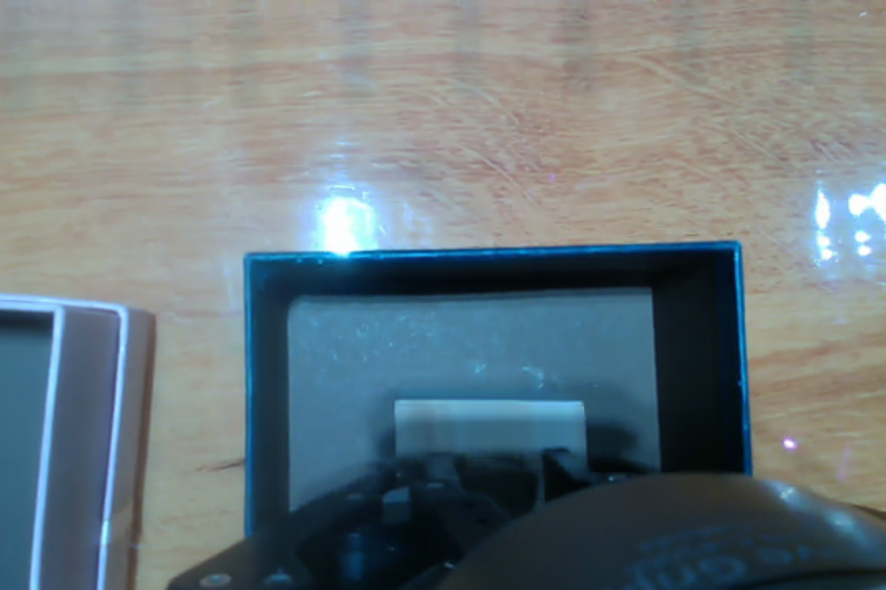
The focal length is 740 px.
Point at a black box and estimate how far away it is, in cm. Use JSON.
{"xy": [596, 325], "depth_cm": 28.7}
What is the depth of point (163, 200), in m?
0.297
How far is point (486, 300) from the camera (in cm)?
28.7
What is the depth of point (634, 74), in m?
0.301
